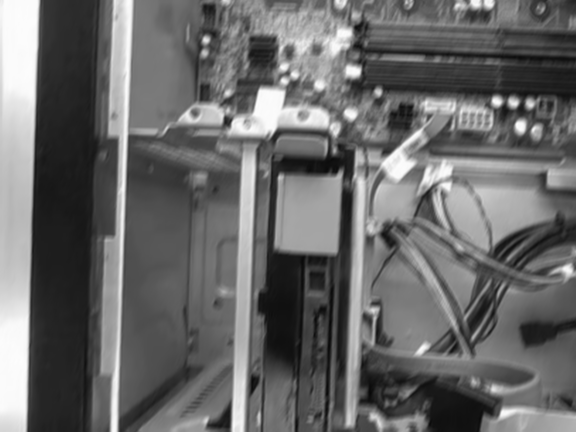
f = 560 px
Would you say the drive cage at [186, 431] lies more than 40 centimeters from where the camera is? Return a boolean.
false

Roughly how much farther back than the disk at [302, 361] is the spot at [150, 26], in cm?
8.4 centimeters

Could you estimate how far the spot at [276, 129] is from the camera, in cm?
19.1 centimeters

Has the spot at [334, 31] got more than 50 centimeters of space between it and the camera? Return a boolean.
false

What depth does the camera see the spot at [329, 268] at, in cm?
19.1 centimeters

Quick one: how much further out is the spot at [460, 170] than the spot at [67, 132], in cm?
14.9 centimeters

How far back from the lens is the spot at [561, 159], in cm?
32.3 centimeters

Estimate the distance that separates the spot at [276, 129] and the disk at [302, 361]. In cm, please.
8.0 centimeters

